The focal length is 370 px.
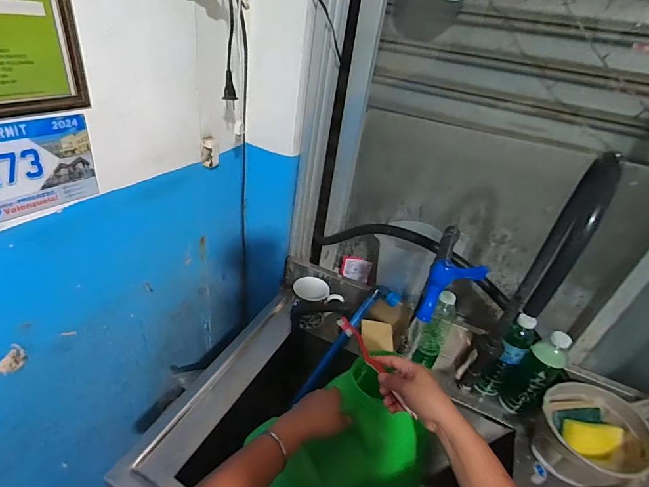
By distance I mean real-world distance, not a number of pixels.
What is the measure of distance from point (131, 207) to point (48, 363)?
31.9 cm

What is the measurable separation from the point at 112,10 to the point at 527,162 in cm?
78.1

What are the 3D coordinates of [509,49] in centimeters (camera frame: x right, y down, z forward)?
(39.9, -41.9, 85.6)

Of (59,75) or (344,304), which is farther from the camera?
(344,304)

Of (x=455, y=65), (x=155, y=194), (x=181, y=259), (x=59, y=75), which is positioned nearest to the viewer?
(x=59, y=75)

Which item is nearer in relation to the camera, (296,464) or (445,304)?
(296,464)

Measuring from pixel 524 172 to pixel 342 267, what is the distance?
0.494 metres

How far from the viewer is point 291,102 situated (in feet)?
2.683

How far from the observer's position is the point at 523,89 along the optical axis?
2.958 feet

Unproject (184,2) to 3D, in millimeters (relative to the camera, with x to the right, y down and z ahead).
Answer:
(-234, -397, 615)

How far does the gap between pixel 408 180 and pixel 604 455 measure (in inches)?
26.36

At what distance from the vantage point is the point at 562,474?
70.0cm

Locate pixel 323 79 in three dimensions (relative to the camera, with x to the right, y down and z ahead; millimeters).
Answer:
(-6, -354, 821)

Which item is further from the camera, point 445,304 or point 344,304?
point 344,304

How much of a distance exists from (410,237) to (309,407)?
0.446 metres

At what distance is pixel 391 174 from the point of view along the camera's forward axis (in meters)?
0.905

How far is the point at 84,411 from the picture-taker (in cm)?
73.0

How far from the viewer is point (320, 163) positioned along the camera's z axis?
93.9 centimetres

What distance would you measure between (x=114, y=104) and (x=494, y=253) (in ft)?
2.717

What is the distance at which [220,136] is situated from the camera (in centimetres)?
81.2

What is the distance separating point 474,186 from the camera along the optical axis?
0.833 metres

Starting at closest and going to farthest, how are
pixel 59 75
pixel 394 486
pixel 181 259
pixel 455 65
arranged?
pixel 59 75 → pixel 394 486 → pixel 181 259 → pixel 455 65

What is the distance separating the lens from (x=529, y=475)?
2.285 ft
